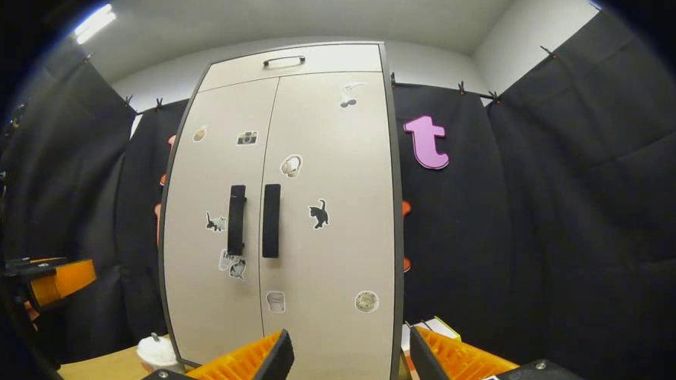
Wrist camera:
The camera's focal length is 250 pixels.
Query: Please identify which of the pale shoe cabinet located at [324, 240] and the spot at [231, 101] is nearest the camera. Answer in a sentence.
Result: Between the pale shoe cabinet located at [324, 240] and the spot at [231, 101], the lens is nearest to the pale shoe cabinet located at [324, 240].
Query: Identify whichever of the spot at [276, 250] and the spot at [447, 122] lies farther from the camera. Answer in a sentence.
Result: Comparing the spot at [276, 250] with the spot at [447, 122], the object at greater depth is the spot at [447, 122].
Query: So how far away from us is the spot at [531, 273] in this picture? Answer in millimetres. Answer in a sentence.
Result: Relative to the camera, the spot at [531, 273] sits at a depth of 695 millimetres.
